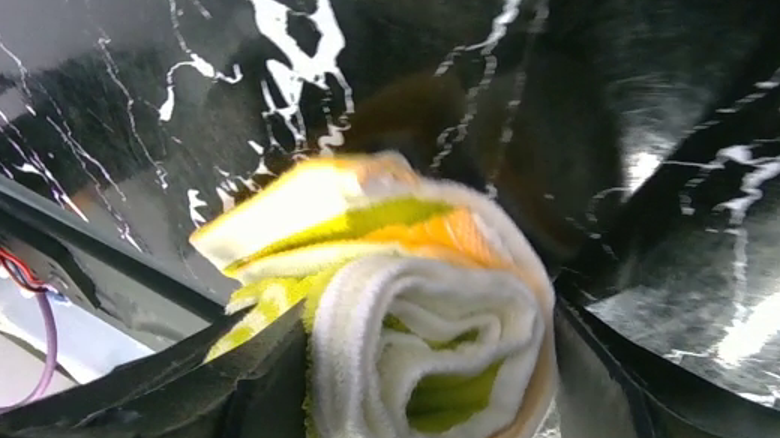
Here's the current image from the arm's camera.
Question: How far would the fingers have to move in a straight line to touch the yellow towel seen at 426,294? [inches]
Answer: Around 1.1 in

